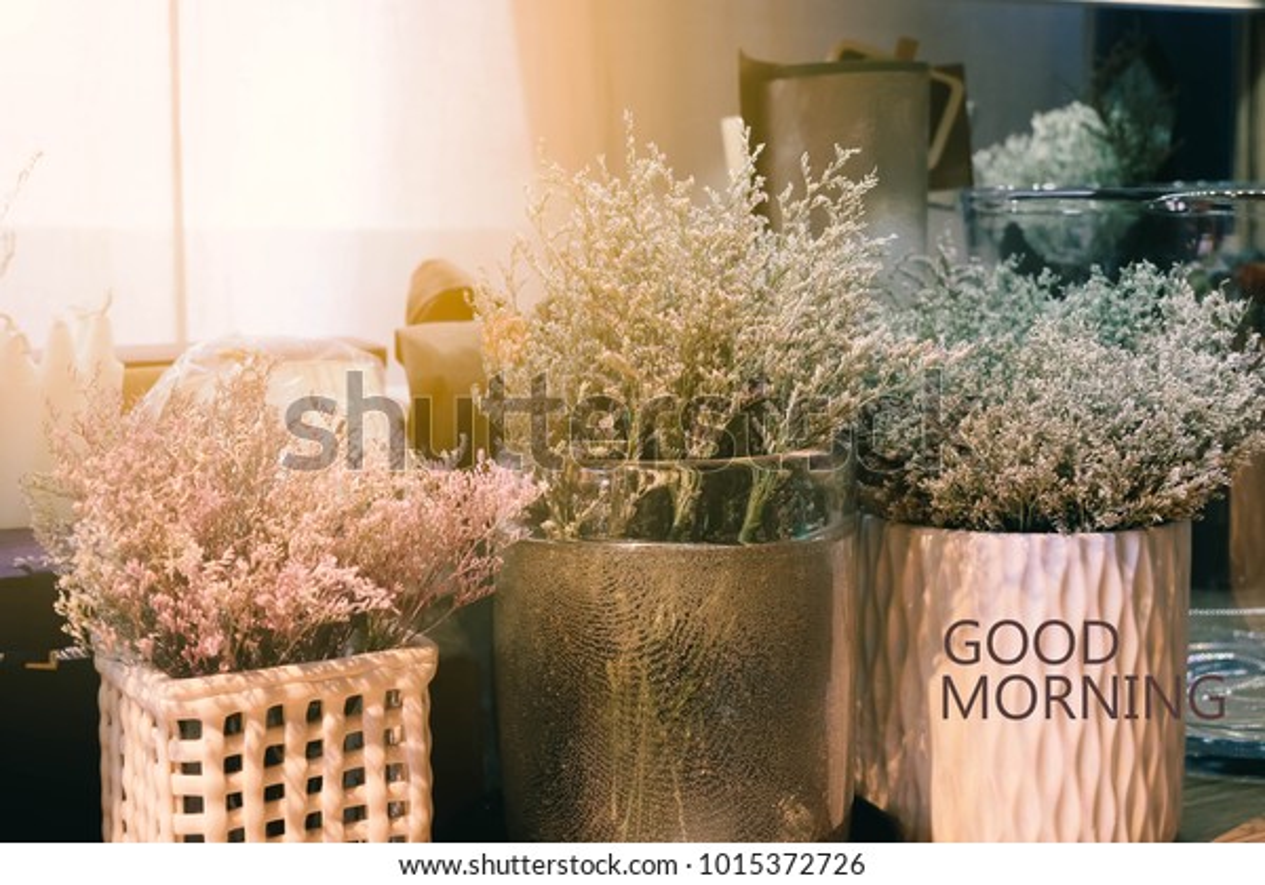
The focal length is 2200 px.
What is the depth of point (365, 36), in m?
1.080
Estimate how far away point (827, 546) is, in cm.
93.8
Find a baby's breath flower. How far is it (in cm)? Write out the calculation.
Location: (690, 317)
Endpoints: (488, 346), (871, 287)
Size in pixels = sqrt((871 - 488)**2 + (346 - 287)**2) = 388 px
Actual size ~ 16.5 cm
Distance = focal length * actual size / size in pixels = 2200 * 16.5 / 388 = 93.6 cm
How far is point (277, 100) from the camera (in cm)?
107.2
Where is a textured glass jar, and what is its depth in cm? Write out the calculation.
Location: (675, 690)
Endpoints: (498, 702), (852, 677)
Size in pixels = sqrt((852 - 498)**2 + (702 - 677)**2) = 355 px
Actual size ~ 15.0 cm
Distance = focal length * actual size / size in pixels = 2200 * 15.0 / 355 = 93.0 cm
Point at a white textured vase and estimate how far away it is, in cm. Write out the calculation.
Location: (1008, 738)
Endpoints: (861, 641), (1181, 721)
Size in pixels = sqrt((1181 - 861)**2 + (721 - 641)**2) = 330 px
Actual size ~ 14.6 cm
Distance = focal length * actual size / size in pixels = 2200 * 14.6 / 330 = 97.3 cm
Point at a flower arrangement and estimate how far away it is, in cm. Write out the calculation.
Location: (256, 536)
Endpoints: (36, 523), (500, 553)
Size in pixels = sqrt((500 - 36)**2 + (553 - 523)**2) = 465 px
Actual size ~ 18.8 cm
Distance = focal length * actual size / size in pixels = 2200 * 18.8 / 465 = 88.9 cm
